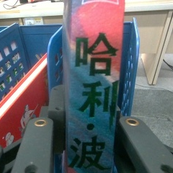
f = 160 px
Please tell me the depth of the red book at (14, 108) as seen from the camera.
=> approximately 0.12 metres
Which object lies further away from the lens, pixel (163, 84) or pixel (19, 19)?
=> pixel (163, 84)
In three-dimensional space, how far apart are pixel (12, 131) and pixel (163, 84)?
=> approximately 1.70 metres
Need the closer of pixel (104, 39) and pixel (154, 73) to the camera.
=> pixel (104, 39)
